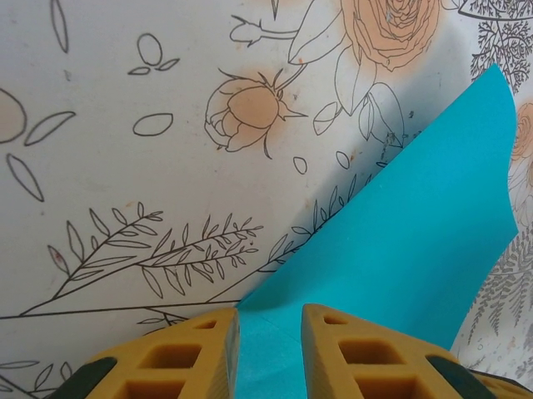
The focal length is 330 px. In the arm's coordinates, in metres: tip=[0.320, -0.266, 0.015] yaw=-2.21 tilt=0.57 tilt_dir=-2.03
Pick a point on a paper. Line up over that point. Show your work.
Paper: at (400, 249)
Going straight down, the gripper lands at: (263, 314)
Error right in the image ≈ 0.057 m
Error up in the image ≈ 0.005 m
Image right, in the arm's axes = (cos(yaw), sin(yaw)) = (cos(-2.21), sin(-2.21)) = (-0.597, -0.803)
Image up, in the arm's axes = (-sin(yaw), cos(yaw)) = (0.803, -0.597)
Move = error right × image right + error up × image up = 0.057 × (-0.597, -0.803) + 0.005 × (0.803, -0.597) = (-0.030, -0.049) m
Target = tip + move = (0.320, -0.266) + (-0.030, -0.049) = (0.290, -0.315) m
Distance to move = √((-0.030)² + (-0.049)²) = 0.057 m
Lined up already (within 0.02 m)? 0.057 ≥ 0.02, so no
